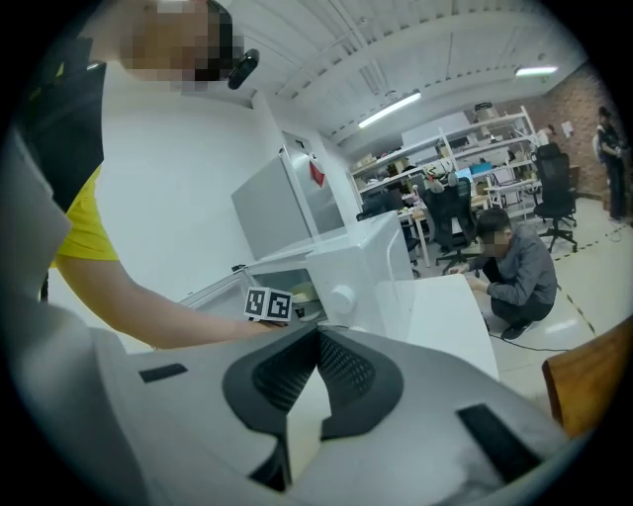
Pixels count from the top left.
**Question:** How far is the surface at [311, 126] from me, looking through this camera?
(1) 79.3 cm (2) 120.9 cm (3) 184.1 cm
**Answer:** 3

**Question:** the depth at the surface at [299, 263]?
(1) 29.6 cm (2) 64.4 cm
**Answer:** 1

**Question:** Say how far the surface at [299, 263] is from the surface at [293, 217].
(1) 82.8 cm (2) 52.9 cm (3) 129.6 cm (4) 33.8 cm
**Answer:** 2

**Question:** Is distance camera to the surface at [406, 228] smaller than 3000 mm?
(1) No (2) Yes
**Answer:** 2

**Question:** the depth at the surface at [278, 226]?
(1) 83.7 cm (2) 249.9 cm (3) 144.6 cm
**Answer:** 1

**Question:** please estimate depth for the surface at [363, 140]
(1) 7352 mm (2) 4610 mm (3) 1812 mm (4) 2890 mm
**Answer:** 4

